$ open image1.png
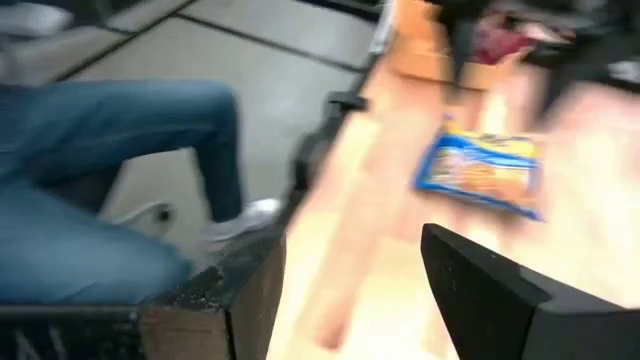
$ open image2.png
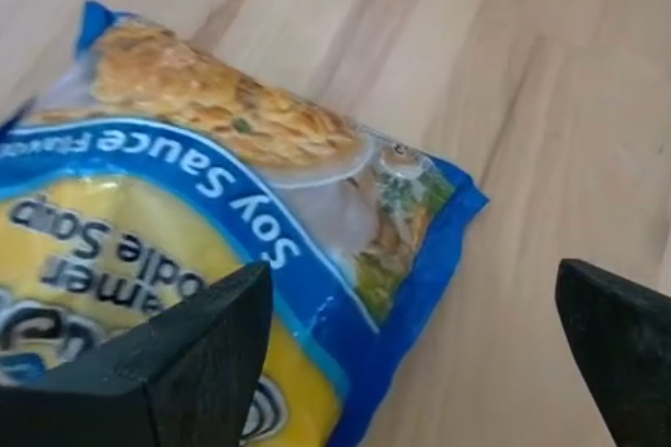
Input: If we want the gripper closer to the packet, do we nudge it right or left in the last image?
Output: left
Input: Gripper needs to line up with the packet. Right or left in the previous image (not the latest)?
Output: right
